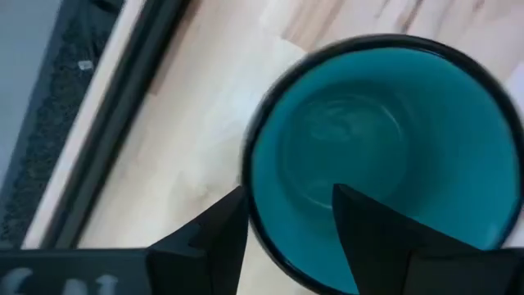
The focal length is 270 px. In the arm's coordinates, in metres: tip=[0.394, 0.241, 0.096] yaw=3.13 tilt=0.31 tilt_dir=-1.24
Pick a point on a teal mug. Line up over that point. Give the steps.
Teal mug: pixel (386, 118)
Going straight down, the gripper lands at: (291, 170)
Offset right in the picture ~ 0.064 m
Offset up in the picture ~ 0.036 m
Picture right, in the arm's axes = (cos(yaw), sin(yaw)) = (cos(3.13), sin(3.13)) = (-1.000, 0.012)
Picture up, in the arm's axes = (-sin(yaw), cos(yaw)) = (-0.012, -1.000)
Move = offset right * picture right + offset up * picture up = 0.064 * (-1.000, 0.012) + 0.036 * (-0.012, -1.000) = (-0.064, -0.035) m
New position = tip + move = (0.394, 0.241) + (-0.064, -0.035) = (0.330, 0.206) m
Length of the move = sqrt((-0.064)**2 + (-0.035)**2) = 0.073 m
Already lined up (within 0.02 m)? 0.073 >= 0.02, so no
